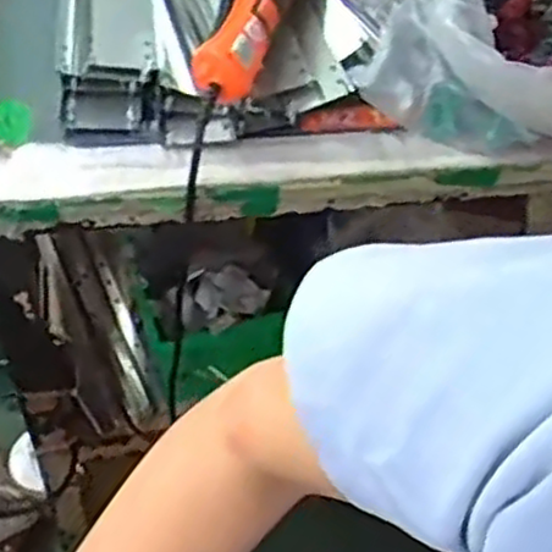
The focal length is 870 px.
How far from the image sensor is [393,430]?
0.29 m

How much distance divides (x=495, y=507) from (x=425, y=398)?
1.53 inches

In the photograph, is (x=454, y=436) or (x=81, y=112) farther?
(x=81, y=112)

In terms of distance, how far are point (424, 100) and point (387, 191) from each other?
82 mm

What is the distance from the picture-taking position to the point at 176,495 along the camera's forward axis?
1.410ft

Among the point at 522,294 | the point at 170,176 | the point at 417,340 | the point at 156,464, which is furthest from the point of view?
the point at 170,176

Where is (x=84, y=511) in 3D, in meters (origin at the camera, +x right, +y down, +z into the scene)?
(-0.233, 0.285, 1.095)

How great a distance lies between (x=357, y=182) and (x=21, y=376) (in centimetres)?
38.4

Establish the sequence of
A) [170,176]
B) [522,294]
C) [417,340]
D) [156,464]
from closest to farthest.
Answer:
[522,294] → [417,340] → [156,464] → [170,176]

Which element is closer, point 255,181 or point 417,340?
point 417,340

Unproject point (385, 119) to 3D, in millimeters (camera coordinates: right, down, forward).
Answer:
(93, -134, 732)

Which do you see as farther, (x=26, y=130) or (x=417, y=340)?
(x=26, y=130)

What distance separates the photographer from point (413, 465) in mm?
290

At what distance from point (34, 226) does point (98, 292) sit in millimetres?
408

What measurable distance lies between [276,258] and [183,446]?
1.894 feet

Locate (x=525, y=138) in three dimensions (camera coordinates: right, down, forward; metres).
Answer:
(0.204, -0.112, 0.700)

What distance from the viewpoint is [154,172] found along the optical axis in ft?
2.23

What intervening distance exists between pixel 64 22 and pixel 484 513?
0.60 meters

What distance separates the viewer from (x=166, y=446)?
0.43 metres

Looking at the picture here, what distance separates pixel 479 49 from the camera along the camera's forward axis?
671 mm

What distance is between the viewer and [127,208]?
0.68 meters

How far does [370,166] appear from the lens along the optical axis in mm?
704

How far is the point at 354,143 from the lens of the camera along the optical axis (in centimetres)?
72.0
